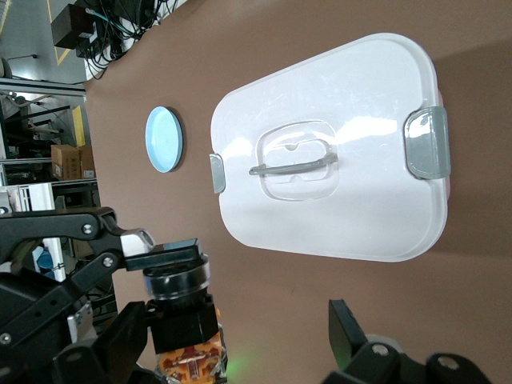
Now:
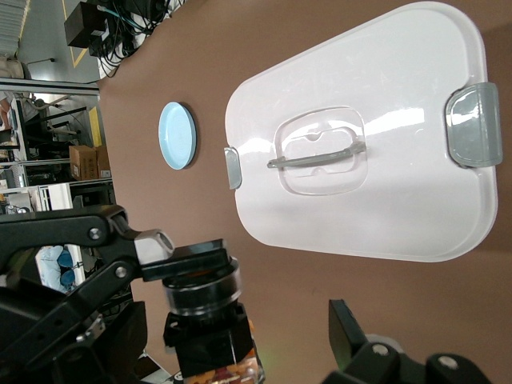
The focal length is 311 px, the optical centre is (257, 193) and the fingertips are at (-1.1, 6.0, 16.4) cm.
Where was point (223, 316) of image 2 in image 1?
[193, 302]
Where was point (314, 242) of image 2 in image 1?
[291, 244]
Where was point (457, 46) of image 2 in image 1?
[413, 73]
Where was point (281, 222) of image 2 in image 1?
[261, 224]
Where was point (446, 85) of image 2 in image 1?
[405, 106]
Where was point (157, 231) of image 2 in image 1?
[140, 230]
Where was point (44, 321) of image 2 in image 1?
[41, 301]
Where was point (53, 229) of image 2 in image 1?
[53, 224]
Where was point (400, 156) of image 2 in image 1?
[366, 167]
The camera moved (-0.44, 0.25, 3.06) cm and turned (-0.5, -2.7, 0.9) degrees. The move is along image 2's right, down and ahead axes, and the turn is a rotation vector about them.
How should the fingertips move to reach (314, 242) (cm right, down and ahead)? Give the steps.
Same point in image 1: (291, 244)
Lens distortion: small
With the camera's turn undone = (291, 244) rotated by (0.5, 2.7, -0.9) degrees = (307, 241)
Shift in x = 307 - 314 = -7 px, too small to triangulate
Estimated depth ~ 39.1 cm
Right of the camera = (x - centre x) * depth / focal length = (314 - 257) * 39.1 / 311 = 7.2 cm
Down from the camera = (y - centre y) * depth / focal length = (242 - 193) * 39.1 / 311 = 6.2 cm
Offset = (right, down, depth) - fingertips = (7.2, 6.2, 39.1) - (-1.1, 6.0, 16.4) = (8.3, 0.2, 22.7) cm
Would the fingertips close on that exact spot? no
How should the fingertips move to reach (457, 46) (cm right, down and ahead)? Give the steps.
Same point in image 1: (413, 73)
Lens distortion: small
With the camera's turn undone = (413, 73) rotated by (0.5, 2.7, -0.9) degrees = (430, 64)
Shift in x = 430 - 457 = -27 px
Pixels from centre = 430 - 257 = 173 px
Depth = (focal length * move right - pixels from centre * move ahead) / shift = (311 * (-0.44) - 173 * 3.06) / (-27) = (-136.84 - 529.38) / (-27) = -666.22 / (-27) = 24.7 cm
Right of the camera ~ 16.1 cm
Down from the camera ~ -11.9 cm
Offset = (right, down, depth) - fingertips = (16.1, -11.9, 24.7) - (-1.1, 6.0, 16.4) = (17.2, -17.9, 8.3) cm
Would the fingertips close on that exact spot? no
